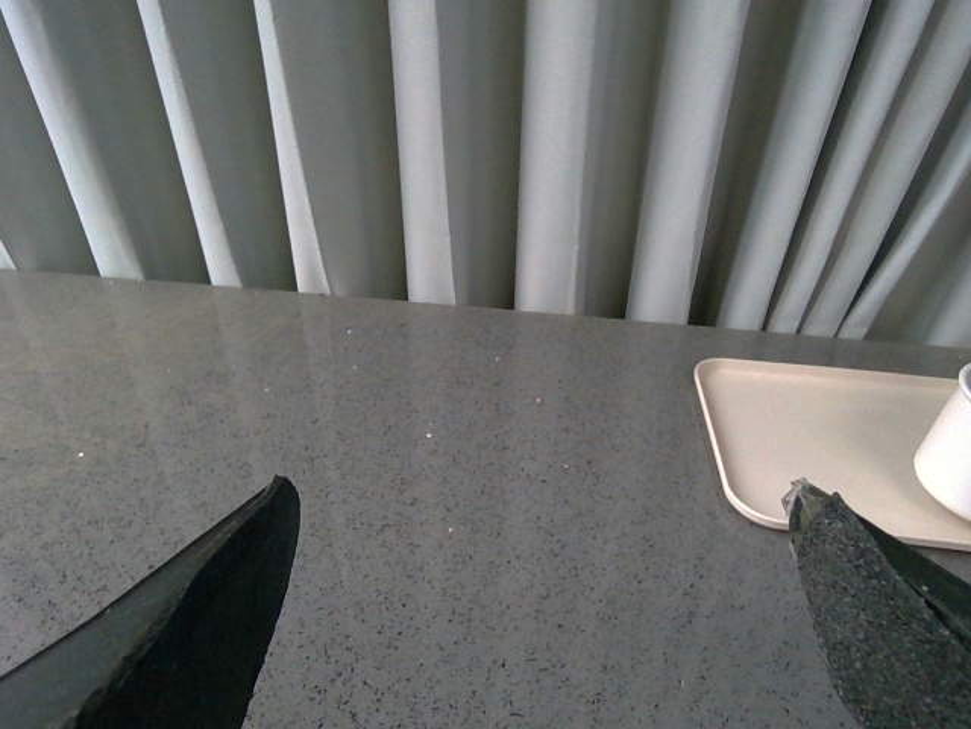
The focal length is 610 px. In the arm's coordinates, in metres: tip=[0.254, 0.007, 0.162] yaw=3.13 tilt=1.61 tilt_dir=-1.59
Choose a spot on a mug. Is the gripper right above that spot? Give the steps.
Mug: pixel (942, 462)
Spot straight below the gripper: below the image
Offset right in the image ≈ 0.306 m
Offset up in the image ≈ 0.248 m
Image right, in the arm's axes = (cos(yaw), sin(yaw)) = (cos(3.13), sin(3.13)) = (-1.000, 0.012)
Image up, in the arm's axes = (-sin(yaw), cos(yaw)) = (-0.012, -1.000)
Move = offset right * image right + offset up * image up = 0.306 * (-1.000, 0.012) + 0.248 * (-0.012, -1.000) = (-0.309, -0.244) m
Goal = tip + move = (0.254, 0.007) + (-0.309, -0.244) = (-0.055, -0.237) m
Length of the move = sqrt((-0.309)^2 + (-0.244)^2) = 0.394 m
Lined up (within 0.02 m)? 0.394 >= 0.02, so no
